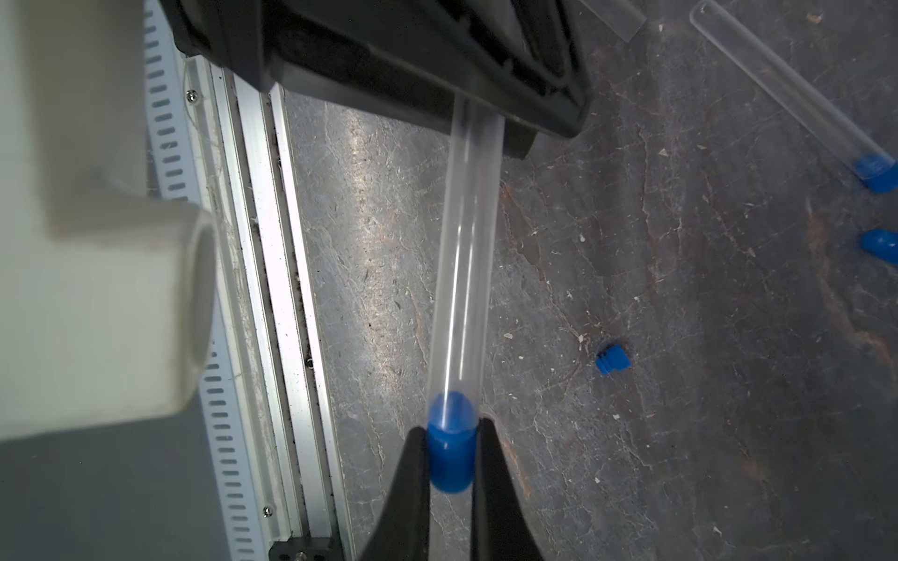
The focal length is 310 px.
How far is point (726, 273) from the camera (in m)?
0.224
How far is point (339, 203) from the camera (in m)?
0.256
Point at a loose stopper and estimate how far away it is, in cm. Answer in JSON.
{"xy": [611, 361], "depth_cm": 23.2}
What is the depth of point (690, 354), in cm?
23.3
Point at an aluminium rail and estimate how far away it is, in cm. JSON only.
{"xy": [271, 292], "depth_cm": 27.5}
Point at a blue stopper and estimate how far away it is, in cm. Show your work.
Location: (450, 458)
Opposite edges: (427, 441), (476, 443)
Span in pixels = sqrt((476 - 427)**2 + (443 - 441)**2) = 49 px
Physical span ~ 1.3 cm
Distance = focal length * physical span / span in pixels = 310 * 1.3 / 49 = 8.2 cm
